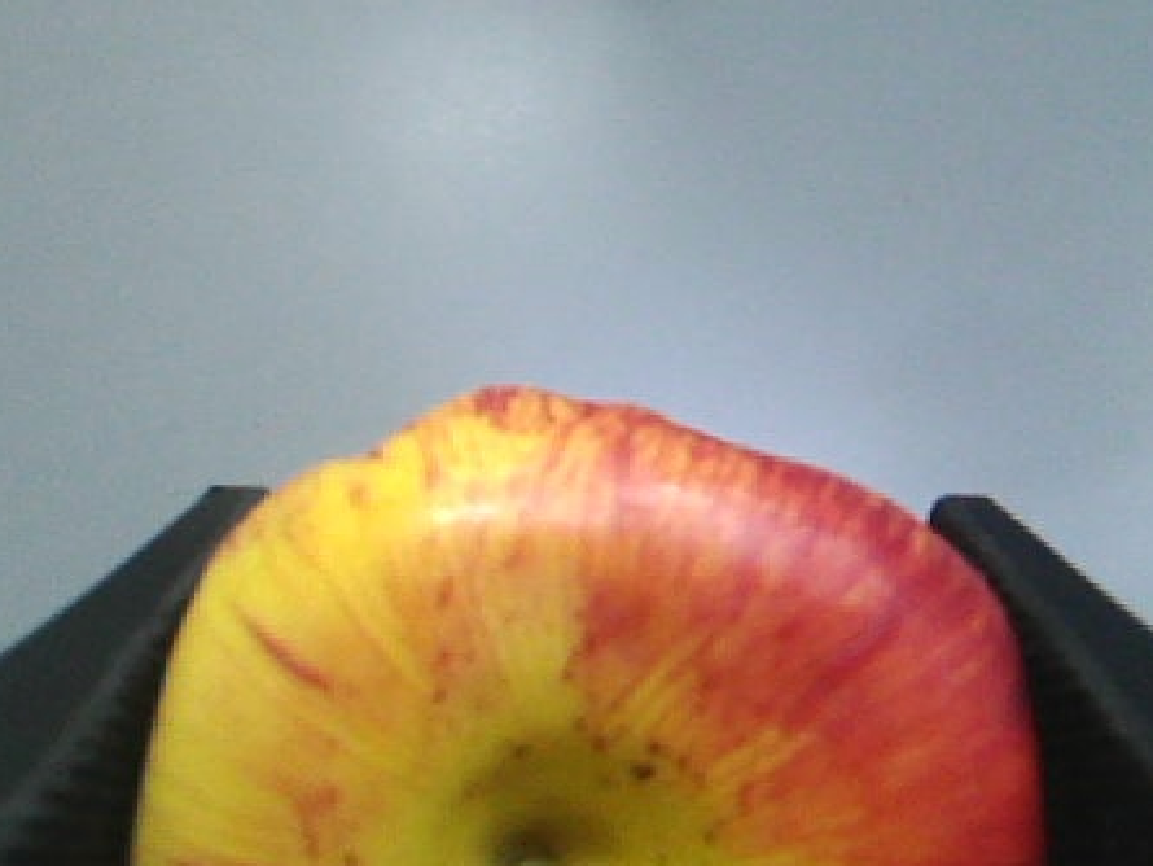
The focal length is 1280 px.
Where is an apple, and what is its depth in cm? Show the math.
Pixel: (553, 662)
Edge pixels: (169, 658), (1019, 658)
Apparent size = 1019 - 169 = 850 px
True size ≈ 6.4 cm
Depth = focal length * true size / apparent size = 1280 * 6.4 / 850 = 9.6 cm
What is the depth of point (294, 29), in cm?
150.0
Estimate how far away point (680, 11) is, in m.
1.50
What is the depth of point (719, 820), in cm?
9.0
